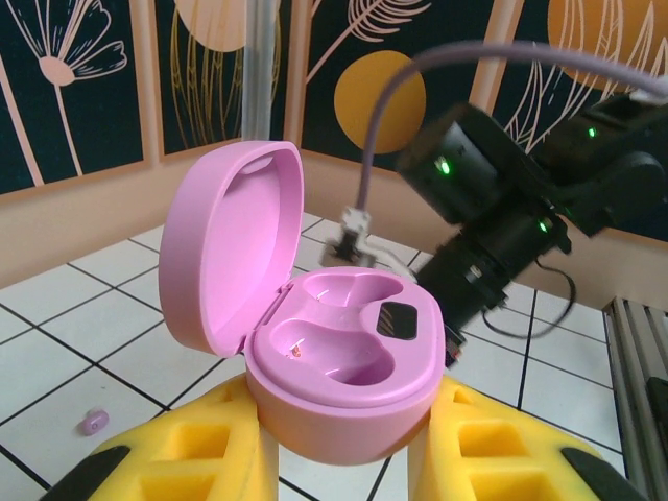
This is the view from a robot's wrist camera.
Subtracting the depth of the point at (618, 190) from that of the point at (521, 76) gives 38.6 centimetres.
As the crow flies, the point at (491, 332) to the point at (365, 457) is 54.3 centimetres.
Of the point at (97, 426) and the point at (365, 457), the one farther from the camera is the point at (97, 426).
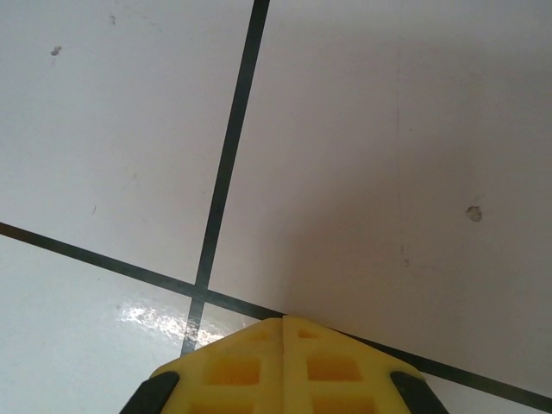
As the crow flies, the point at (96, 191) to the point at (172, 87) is 3.8 centimetres.
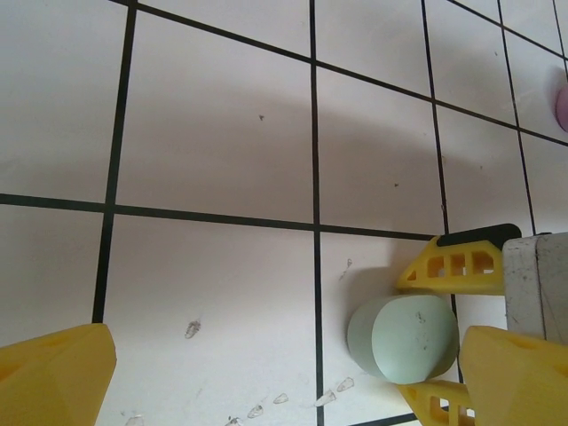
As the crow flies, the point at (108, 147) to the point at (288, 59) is 11.1 centimetres.
